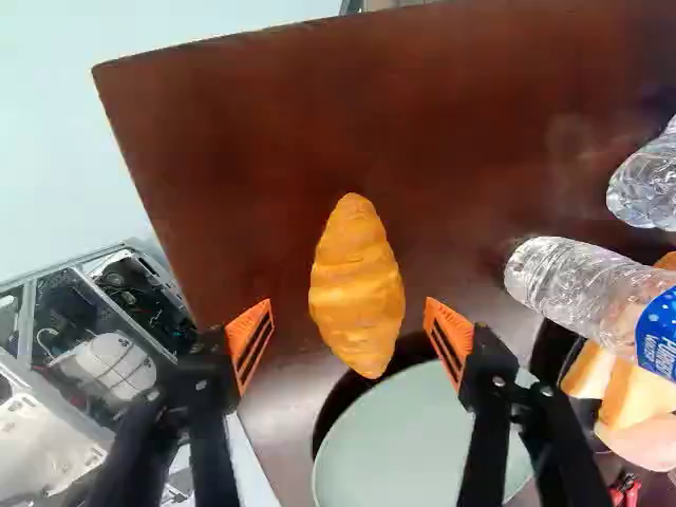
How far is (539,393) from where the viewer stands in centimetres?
11.0

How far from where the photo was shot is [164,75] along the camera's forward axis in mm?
150

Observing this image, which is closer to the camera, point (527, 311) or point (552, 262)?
point (552, 262)

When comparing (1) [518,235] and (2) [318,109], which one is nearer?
(2) [318,109]

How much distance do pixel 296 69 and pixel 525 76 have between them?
0.540 feet

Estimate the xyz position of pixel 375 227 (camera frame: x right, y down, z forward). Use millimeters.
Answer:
(18, -23, 167)

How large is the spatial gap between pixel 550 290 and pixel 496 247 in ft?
0.173

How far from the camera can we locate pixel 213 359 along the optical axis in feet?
0.387

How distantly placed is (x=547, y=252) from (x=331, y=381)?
0.207m

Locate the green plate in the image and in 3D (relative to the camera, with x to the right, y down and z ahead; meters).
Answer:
(412, 449), at (0.068, 0.196, 0.265)

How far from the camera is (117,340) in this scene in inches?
22.61

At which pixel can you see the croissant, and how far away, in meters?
[357,277], 0.162 meters

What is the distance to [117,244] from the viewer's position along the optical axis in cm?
76.5

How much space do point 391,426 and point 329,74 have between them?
30.1cm

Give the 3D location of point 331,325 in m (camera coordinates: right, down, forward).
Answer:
(-0.011, 0.042, 0.171)

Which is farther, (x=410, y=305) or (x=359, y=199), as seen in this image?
(x=410, y=305)

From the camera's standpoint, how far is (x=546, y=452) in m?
0.095

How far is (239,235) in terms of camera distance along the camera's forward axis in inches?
7.20

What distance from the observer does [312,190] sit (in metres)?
0.182
